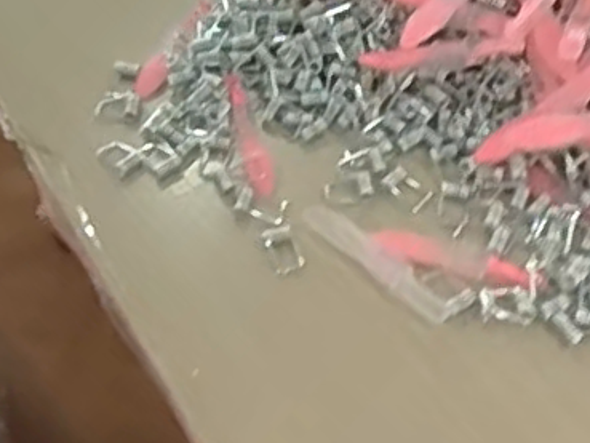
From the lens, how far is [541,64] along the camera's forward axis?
44.4 centimetres

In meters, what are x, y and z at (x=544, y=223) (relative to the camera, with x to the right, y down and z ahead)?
(0.114, 0.001, 0.427)

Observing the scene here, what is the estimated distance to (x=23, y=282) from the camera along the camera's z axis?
1311mm

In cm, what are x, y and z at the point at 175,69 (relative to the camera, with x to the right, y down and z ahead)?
(-6.5, -8.2, 48.7)

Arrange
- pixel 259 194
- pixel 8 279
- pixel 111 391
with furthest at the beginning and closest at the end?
1. pixel 8 279
2. pixel 111 391
3. pixel 259 194

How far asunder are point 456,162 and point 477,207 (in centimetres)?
2.7

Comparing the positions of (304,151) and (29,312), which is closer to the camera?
(304,151)

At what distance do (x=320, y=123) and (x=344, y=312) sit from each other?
0.112 meters

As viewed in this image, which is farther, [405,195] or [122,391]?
[122,391]

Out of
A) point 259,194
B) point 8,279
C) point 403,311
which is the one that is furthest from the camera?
point 8,279

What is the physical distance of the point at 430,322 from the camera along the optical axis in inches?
15.86

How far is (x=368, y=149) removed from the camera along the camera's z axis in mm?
459

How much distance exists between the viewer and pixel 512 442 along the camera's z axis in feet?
1.265

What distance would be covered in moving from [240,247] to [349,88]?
0.108 m

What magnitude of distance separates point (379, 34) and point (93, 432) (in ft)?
2.675

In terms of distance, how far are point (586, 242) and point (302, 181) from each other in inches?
5.24

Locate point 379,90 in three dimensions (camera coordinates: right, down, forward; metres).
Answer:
(0.043, -0.068, 0.472)

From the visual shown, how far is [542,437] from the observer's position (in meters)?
0.385

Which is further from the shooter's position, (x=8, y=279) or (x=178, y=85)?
(x=8, y=279)

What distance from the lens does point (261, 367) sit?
0.395 meters

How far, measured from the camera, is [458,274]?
0.415 metres

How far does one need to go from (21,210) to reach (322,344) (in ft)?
3.495

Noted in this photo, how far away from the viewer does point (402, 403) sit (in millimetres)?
389
